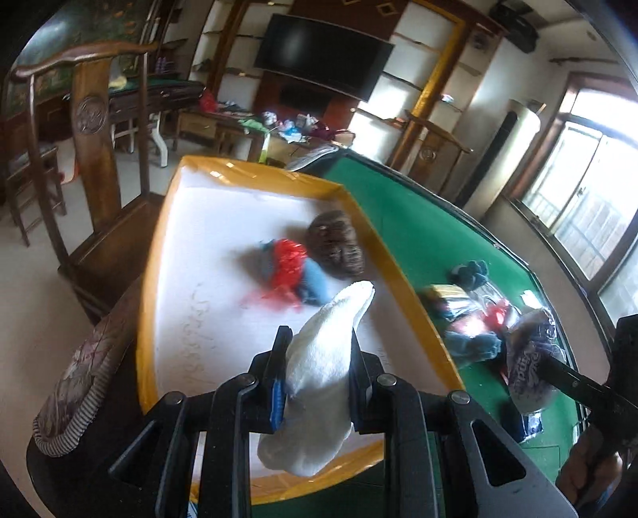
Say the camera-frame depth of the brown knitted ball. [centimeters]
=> 25.7
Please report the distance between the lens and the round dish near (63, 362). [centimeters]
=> no round dish visible
